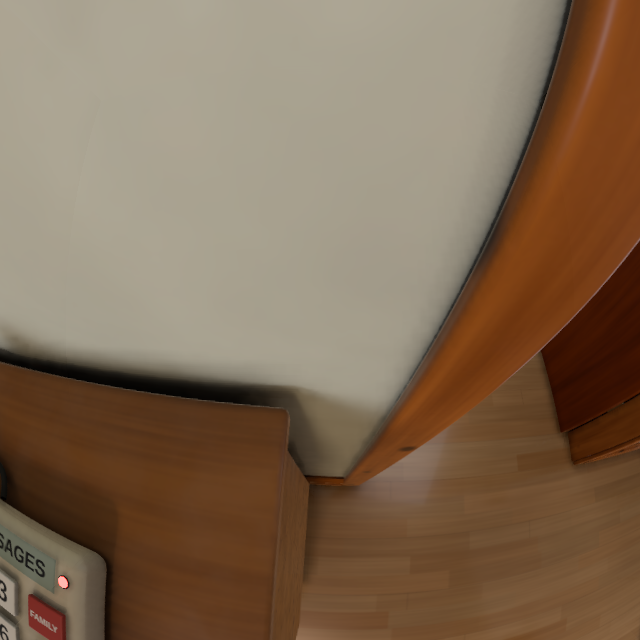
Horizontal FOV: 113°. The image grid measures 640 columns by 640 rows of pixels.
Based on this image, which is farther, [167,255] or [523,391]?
[523,391]

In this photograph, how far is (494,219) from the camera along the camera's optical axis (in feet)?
0.315

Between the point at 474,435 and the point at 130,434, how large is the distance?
109.7cm

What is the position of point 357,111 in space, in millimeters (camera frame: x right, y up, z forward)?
(10, 54, 71)

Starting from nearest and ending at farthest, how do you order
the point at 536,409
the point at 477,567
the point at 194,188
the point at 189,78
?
the point at 189,78 < the point at 194,188 < the point at 477,567 < the point at 536,409

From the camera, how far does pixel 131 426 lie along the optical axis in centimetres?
20.6

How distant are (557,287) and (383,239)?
6.9 cm

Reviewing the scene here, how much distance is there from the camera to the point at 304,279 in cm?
13.1

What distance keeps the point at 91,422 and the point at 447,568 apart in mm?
1068

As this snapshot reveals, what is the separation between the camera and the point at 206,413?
21.4 cm

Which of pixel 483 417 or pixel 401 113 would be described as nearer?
pixel 401 113

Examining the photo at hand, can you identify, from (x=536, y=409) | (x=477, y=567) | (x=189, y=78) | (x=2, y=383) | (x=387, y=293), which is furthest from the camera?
(x=536, y=409)

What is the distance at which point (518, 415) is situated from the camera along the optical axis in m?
1.026

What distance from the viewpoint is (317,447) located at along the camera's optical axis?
1.451 feet

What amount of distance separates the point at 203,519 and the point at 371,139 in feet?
0.728

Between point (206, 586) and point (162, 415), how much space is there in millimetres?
126

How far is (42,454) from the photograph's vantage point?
0.186 metres

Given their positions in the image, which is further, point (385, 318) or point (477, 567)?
point (477, 567)

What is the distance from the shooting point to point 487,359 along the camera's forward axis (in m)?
0.148

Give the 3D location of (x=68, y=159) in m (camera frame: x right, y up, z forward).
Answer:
(-0.087, 0.056, 0.079)

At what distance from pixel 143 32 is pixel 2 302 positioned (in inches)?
9.26

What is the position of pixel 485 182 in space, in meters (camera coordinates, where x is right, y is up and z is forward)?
(0.051, 0.042, 0.085)

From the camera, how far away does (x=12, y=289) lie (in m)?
0.147
